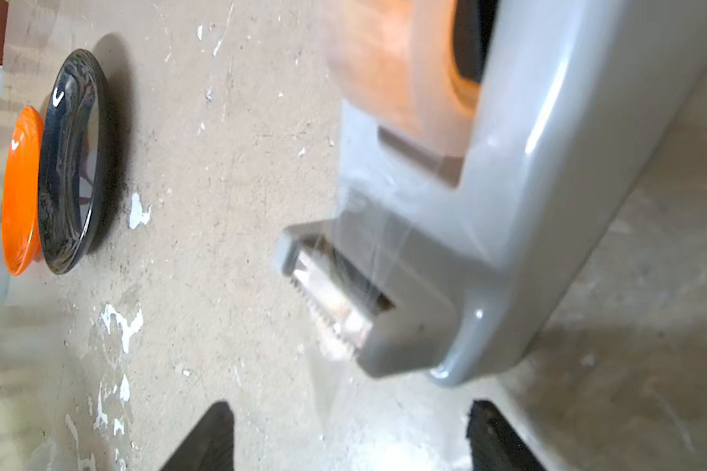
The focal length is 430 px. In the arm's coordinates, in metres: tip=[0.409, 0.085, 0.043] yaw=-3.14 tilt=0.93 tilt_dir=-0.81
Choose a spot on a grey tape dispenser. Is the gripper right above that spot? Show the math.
Grey tape dispenser: pixel (568, 96)
Going straight down, the gripper lands at: (429, 394)
Gap right in the image ≈ 0.052 m
Gap up in the image ≈ 0.056 m
Image right, in the arm's axes = (cos(yaw), sin(yaw)) = (cos(-3.14), sin(-3.14)) = (-1.000, -0.002)
Image up, in the arm's axes = (-sin(yaw), cos(yaw)) = (0.002, -1.000)
Move = gap right × image right + gap up × image up = 0.052 × (-1.000, -0.002) + 0.056 × (0.002, -1.000) = (-0.052, -0.056) m
New position = tip + move = (0.409, 0.085) + (-0.052, -0.056) = (0.357, 0.029) m
Distance to move = √((-0.052)² + (-0.056)²) = 0.076 m
Lined up (within 0.02 m)? 0.076 ≥ 0.02, so no
